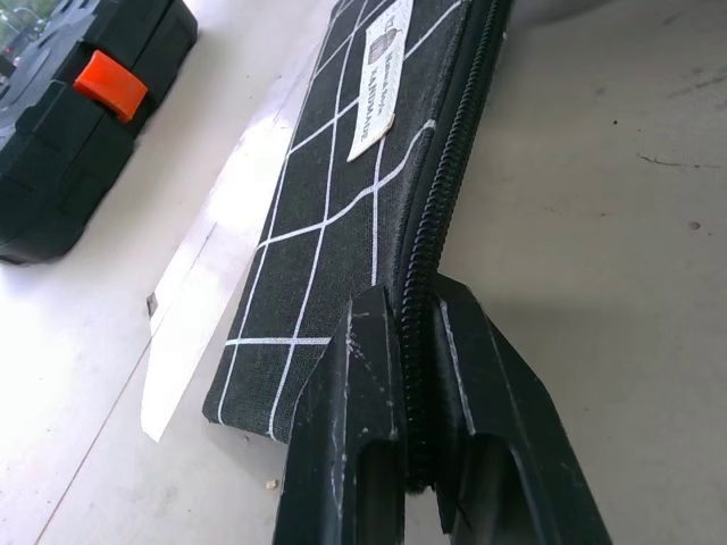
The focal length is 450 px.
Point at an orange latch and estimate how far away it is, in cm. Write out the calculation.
Location: (111, 85)
Edge pixels: (101, 102), (125, 67)
Size in pixels = √((125 − 101)² + (102 − 67)²) = 42 px
Physical size ≈ 2.8 cm
Depth = focal length × physical size ÷ size in pixels = 450 × 2.8 ÷ 42 = 30.0 cm
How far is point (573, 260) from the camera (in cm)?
11.8
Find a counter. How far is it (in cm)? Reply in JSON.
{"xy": [603, 206], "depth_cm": 12.1}
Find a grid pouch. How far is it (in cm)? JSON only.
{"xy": [342, 217], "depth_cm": 14.3}
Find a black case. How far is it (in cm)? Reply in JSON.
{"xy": [69, 125], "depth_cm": 26.8}
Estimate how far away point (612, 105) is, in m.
0.14
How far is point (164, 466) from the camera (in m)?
0.16
